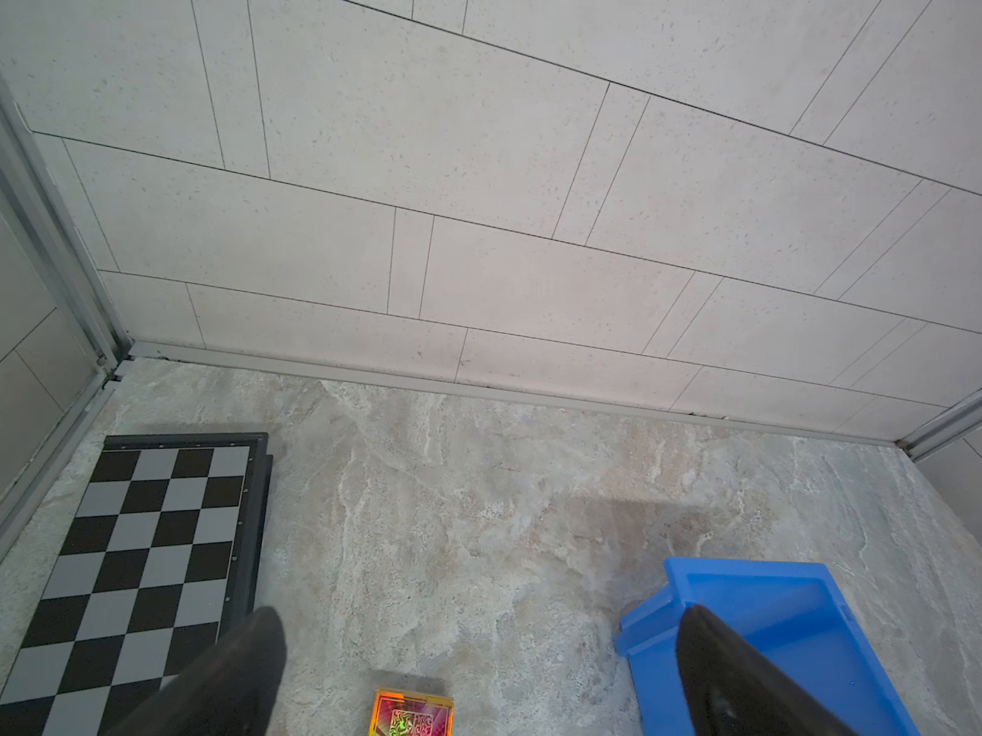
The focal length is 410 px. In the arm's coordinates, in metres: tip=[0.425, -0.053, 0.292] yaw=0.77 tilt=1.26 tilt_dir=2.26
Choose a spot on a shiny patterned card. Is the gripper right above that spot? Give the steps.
Shiny patterned card: pixel (398, 709)
Going straight down, the gripper lands: below the image
Offset right in the image ~ -0.002 m
Offset up in the image ~ 0.017 m
Image right, in the arm's axes = (cos(yaw), sin(yaw)) = (cos(0.77), sin(0.77)) = (0.718, 0.696)
Image up, in the arm's axes = (-sin(yaw), cos(yaw)) = (-0.696, 0.718)
Move = offset right * image right + offset up * image up = -0.002 * (0.718, 0.696) + 0.017 * (-0.696, 0.718) = (-0.013, 0.011) m
Goal = tip + move = (0.425, -0.053) + (-0.013, 0.011) = (0.412, -0.042) m
Distance to move = sqrt((-0.013)**2 + 0.011**2) = 0.017 m
Lined up (within 0.02 m)? 0.017 < 0.02, so yes
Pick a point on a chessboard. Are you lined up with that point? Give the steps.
Chessboard: pixel (153, 578)
Going straight down, the gripper lands: below the image
Offset right in the image ~ -0.184 m
Offset up in the image ~ 0.078 m
Image right, in the arm's axes = (cos(yaw), sin(yaw)) = (cos(0.77), sin(0.77)) = (0.718, 0.696)
Image up, in the arm's axes = (-sin(yaw), cos(yaw)) = (-0.696, 0.718)
Move = offset right * image right + offset up * image up = -0.184 * (0.718, 0.696) + 0.078 * (-0.696, 0.718) = (-0.186, -0.072) m
Goal = tip + move = (0.425, -0.053) + (-0.186, -0.072) = (0.239, -0.125) m
Distance to move = sqrt((-0.186)**2 + (-0.072)**2) = 0.199 m
Lined up (within 0.02 m)? 0.199 >= 0.02, so no
